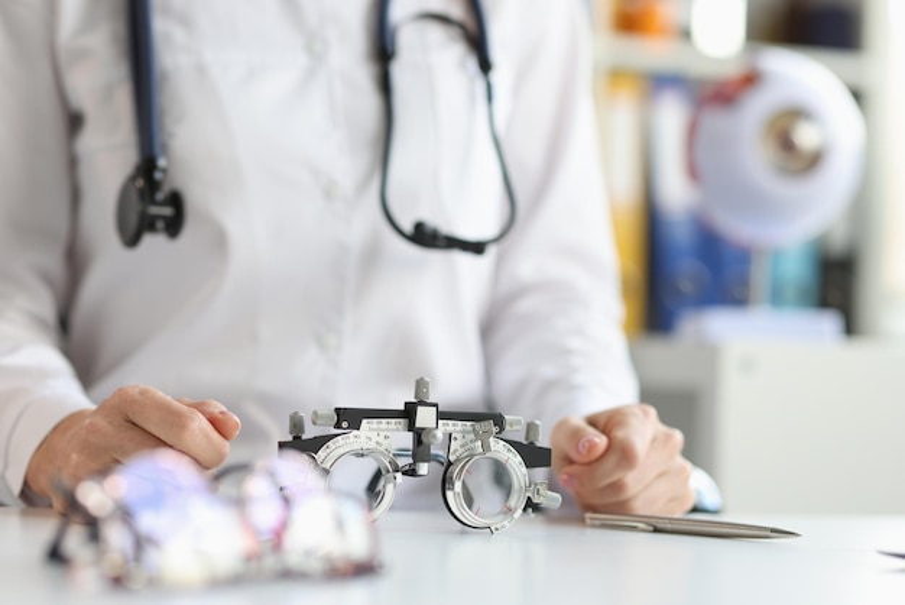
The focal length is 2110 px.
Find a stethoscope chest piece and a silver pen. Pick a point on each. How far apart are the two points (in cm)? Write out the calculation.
Stethoscope chest piece: pixel (148, 204), depth ≈ 136.2 cm
Silver pen: pixel (683, 527), depth ≈ 118.4 cm
Offset across the image ≈ 37.7 cm
Depth offset = 136.2 - 118.4 = 17.8 cm
Distance = √(offset across the image² + depth offset²) = √(37.7² + 17.8²) = 41.7 cm
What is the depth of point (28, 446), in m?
1.280
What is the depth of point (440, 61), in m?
1.535
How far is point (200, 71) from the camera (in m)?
1.449
